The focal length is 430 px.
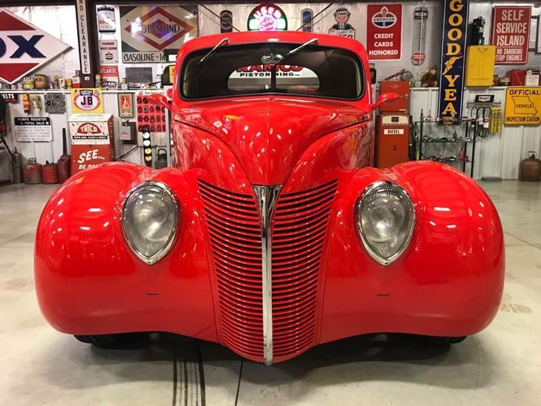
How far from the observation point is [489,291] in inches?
64.1

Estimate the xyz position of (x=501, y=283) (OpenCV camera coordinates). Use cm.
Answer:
(89, 31, 166)

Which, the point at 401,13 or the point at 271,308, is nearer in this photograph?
the point at 271,308

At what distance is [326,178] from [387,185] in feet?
0.76

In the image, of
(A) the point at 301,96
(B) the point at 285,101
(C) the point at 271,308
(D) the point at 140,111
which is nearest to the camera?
(C) the point at 271,308

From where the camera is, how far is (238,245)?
1.58 metres

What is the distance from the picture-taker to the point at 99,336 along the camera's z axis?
196 centimetres

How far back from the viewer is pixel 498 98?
7914 millimetres

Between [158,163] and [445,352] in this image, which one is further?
[158,163]

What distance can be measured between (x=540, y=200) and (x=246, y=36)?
5195 millimetres

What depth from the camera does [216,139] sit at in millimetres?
1739

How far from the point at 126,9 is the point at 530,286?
319 inches

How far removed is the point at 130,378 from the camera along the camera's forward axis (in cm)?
182

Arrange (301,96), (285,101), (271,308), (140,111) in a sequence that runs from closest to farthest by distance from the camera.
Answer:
(271,308)
(285,101)
(301,96)
(140,111)

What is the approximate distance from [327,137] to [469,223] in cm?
63

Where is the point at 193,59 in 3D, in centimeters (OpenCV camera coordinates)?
(-48, -90, 272)

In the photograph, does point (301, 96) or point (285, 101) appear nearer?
point (285, 101)

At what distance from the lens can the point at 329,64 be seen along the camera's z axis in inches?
107

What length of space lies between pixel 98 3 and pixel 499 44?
7.52m

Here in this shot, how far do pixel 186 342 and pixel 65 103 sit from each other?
7.44m

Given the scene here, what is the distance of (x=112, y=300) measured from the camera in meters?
1.66

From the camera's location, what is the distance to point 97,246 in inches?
64.0

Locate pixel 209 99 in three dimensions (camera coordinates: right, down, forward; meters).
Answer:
(-0.34, -0.59, 2.45)
